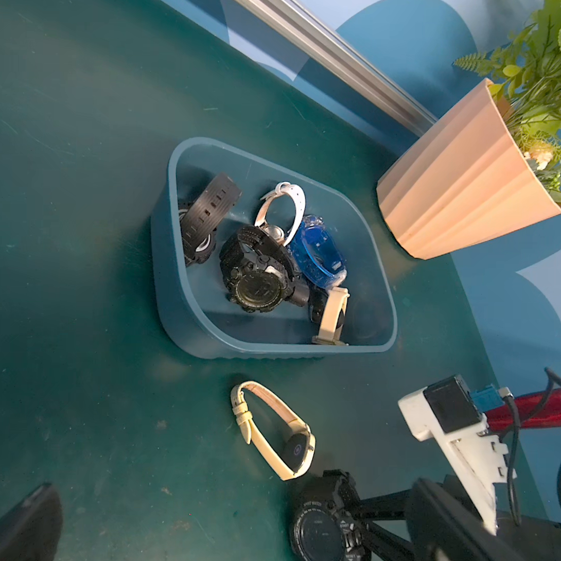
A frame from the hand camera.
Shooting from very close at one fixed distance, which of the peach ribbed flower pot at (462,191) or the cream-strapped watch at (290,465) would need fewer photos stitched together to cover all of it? The cream-strapped watch.
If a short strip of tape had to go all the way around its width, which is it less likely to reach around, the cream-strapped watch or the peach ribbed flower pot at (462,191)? The peach ribbed flower pot.
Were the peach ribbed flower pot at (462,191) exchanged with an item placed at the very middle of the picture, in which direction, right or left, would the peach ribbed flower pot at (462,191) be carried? Left.
